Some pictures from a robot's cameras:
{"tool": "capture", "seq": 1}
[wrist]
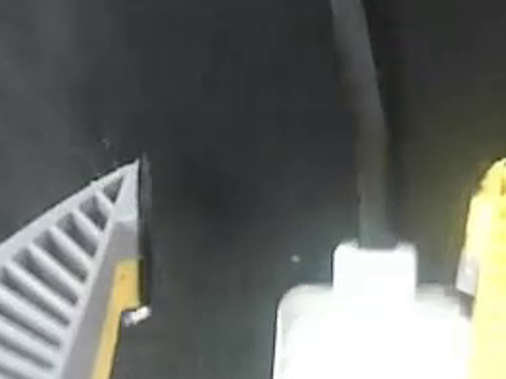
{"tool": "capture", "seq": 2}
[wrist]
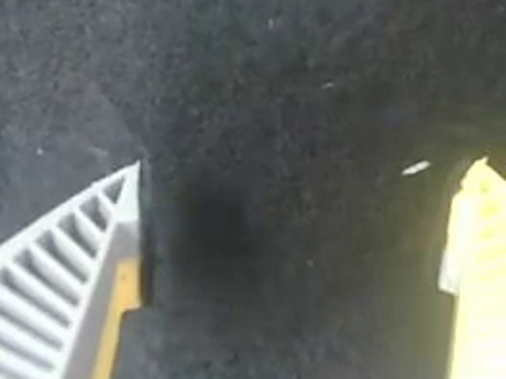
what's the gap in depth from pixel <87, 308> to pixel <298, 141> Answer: 1.2 inches.
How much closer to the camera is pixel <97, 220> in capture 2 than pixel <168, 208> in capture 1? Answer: 0.8 inches.
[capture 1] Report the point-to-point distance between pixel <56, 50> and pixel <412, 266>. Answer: 2.3 inches.
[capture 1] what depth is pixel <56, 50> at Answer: 5.1 inches.
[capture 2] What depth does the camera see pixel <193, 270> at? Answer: 5.1 inches.
